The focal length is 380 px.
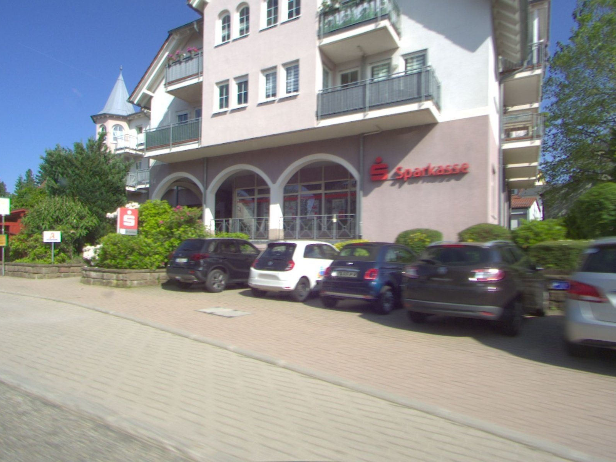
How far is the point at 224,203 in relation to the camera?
25556 mm

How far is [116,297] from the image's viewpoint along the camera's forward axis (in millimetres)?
10082

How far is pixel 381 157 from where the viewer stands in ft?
45.7

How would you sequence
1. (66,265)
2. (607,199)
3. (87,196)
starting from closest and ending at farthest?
(607,199) < (66,265) < (87,196)

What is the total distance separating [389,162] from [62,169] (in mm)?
15504

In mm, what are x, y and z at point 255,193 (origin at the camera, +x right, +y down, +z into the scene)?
(-2727, -1832, 19377)

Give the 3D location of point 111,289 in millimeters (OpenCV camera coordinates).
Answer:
(-6120, 1739, 11532)

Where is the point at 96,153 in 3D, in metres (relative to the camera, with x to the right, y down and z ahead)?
(-11.15, -3.95, 19.73)

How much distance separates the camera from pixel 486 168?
1222 centimetres

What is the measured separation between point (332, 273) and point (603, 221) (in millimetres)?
8895

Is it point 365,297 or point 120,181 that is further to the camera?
point 120,181

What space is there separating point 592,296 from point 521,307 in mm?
1903

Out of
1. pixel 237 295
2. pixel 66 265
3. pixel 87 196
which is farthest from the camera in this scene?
pixel 87 196

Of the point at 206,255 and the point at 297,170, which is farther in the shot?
the point at 297,170

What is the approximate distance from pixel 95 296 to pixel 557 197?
28390mm

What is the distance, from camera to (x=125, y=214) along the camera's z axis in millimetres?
13385

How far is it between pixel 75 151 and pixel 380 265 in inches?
746

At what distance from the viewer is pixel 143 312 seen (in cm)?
804

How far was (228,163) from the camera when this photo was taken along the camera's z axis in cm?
1757

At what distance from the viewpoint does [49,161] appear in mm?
18366

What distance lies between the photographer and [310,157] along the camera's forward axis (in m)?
15.4

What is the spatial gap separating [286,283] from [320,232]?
824 centimetres

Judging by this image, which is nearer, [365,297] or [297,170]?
[365,297]
